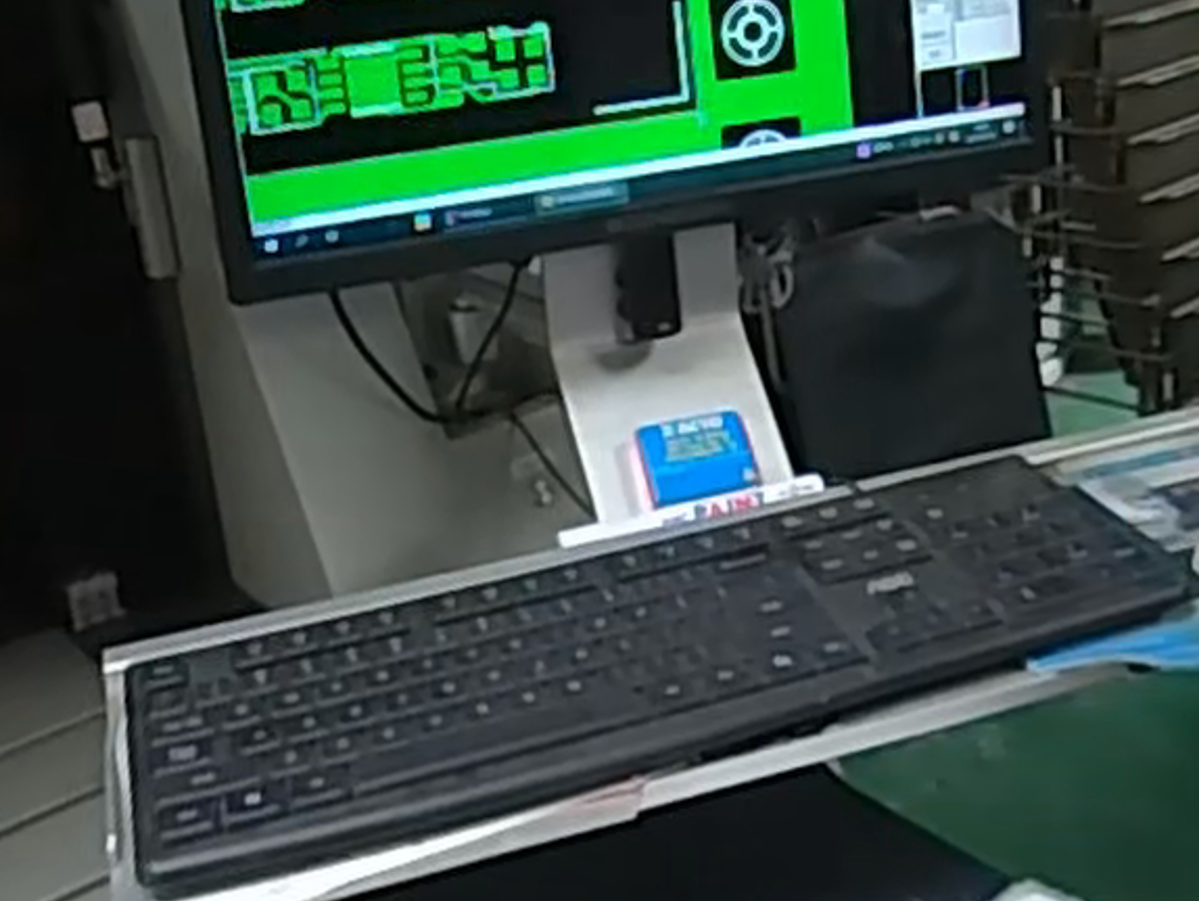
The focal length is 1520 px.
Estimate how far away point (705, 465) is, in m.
0.795
